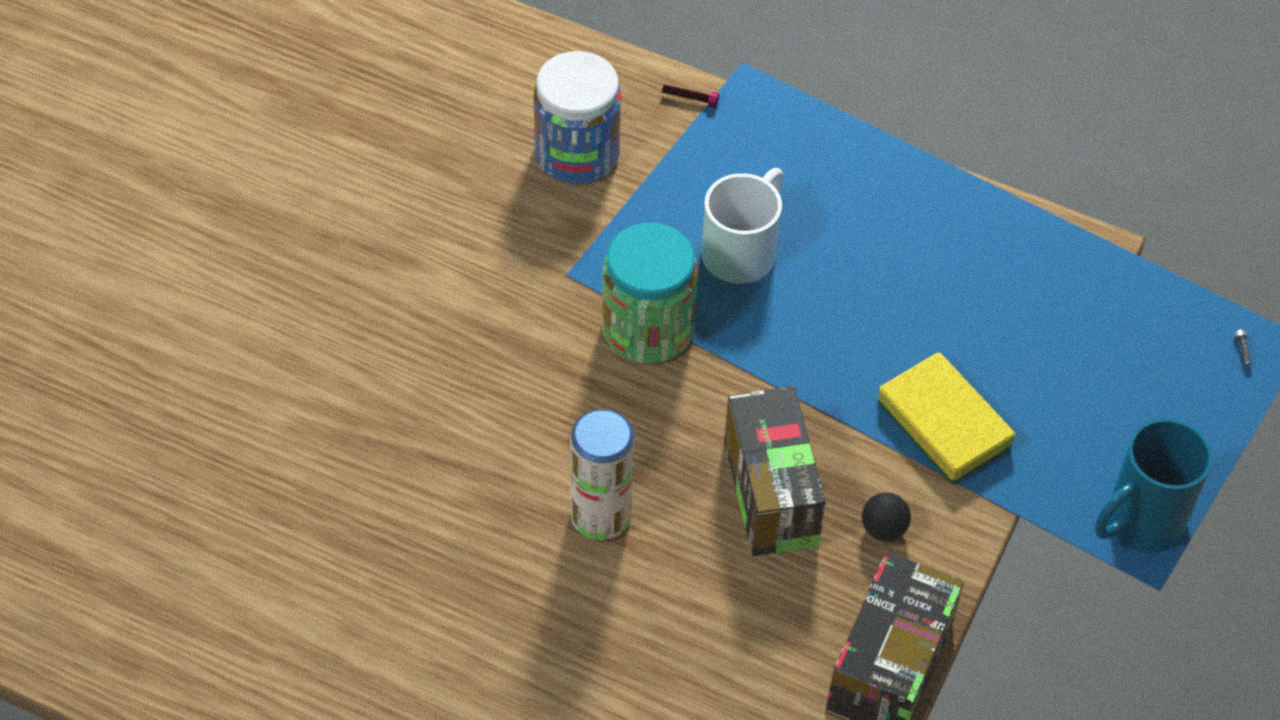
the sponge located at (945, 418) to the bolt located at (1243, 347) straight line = 0.30m.
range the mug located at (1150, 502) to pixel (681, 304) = 0.44m.
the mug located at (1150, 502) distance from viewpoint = 2.07m.
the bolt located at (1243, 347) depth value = 2.25m.
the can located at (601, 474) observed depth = 2.03m.
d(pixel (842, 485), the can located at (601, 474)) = 0.25m.
